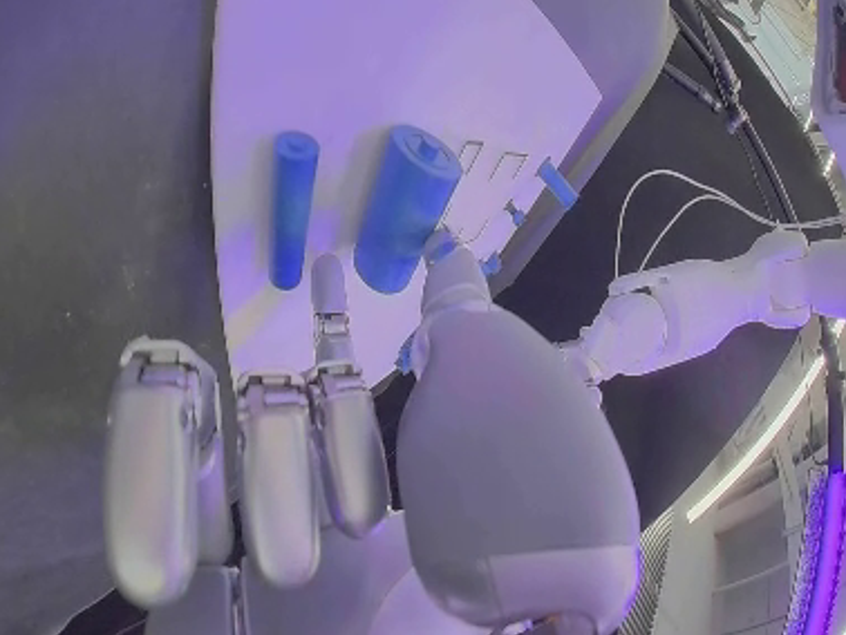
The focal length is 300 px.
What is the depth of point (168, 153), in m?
0.07
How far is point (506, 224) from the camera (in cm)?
31.5
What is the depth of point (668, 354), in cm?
29.6
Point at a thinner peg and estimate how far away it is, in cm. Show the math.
Position in the image: (292, 204)
Endpoints: (290, 289), (297, 133)
Apparent size = √((297 − 290)² + (289 − 133)²) = 156 px
Physical size ≈ 4.9 cm
Depth = focal length × physical size ÷ apparent size = 300 × 4.9 ÷ 156 = 9.4 cm
